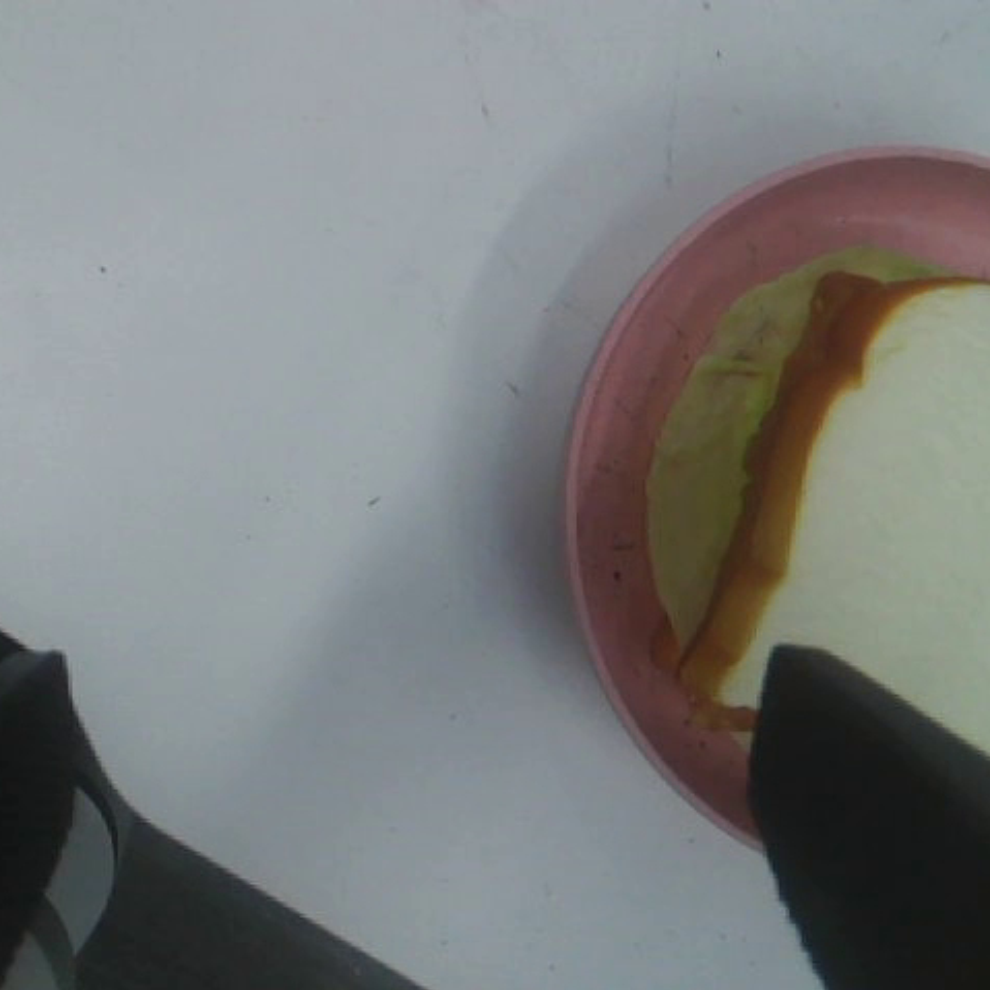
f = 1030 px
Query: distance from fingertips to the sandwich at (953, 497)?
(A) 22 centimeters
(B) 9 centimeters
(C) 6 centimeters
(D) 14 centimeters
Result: (A) 22 centimeters
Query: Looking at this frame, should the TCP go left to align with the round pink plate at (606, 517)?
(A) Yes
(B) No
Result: (B) No
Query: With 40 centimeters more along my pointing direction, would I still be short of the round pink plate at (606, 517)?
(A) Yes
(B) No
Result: (B) No
